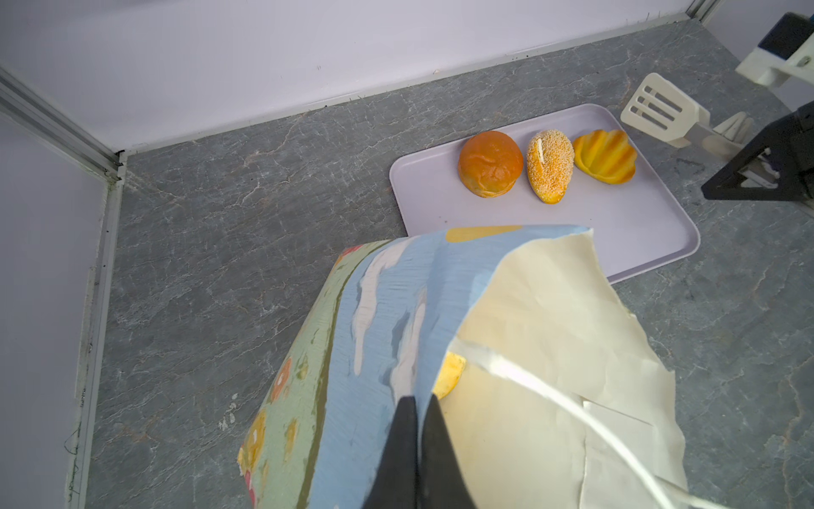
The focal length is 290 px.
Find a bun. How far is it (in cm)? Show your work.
Pixel: (490, 161)
Edges: (463, 145), (515, 181)
Span in the image = √((515 − 463)² + (181 − 145)²) = 63 px
True span ≈ 8.8 cm
Distance = focal length × true span ÷ span in the image = 290 × 8.8 ÷ 63 = 40.5 cm
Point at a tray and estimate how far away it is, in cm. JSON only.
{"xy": [645, 232], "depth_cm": 40.2}
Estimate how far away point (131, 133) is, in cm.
48.6
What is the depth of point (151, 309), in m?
0.385
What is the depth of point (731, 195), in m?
0.280
